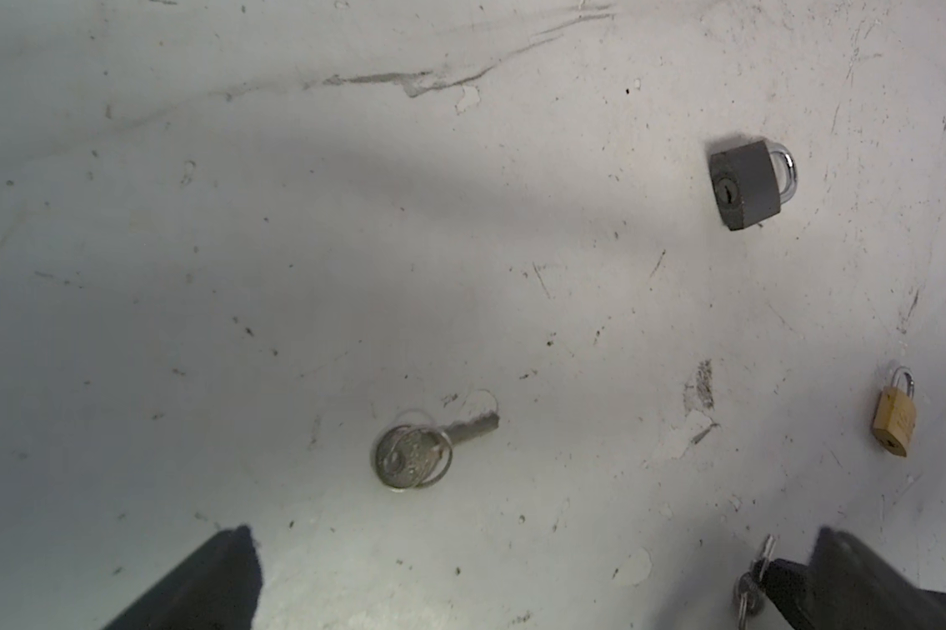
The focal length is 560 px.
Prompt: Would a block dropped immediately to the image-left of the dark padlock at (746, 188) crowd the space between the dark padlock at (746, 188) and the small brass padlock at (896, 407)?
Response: No

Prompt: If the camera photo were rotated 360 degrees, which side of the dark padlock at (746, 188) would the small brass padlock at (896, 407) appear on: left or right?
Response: Right

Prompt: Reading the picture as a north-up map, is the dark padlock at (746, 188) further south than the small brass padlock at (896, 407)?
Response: No

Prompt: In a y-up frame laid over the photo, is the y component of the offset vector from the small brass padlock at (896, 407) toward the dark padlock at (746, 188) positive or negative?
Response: Positive

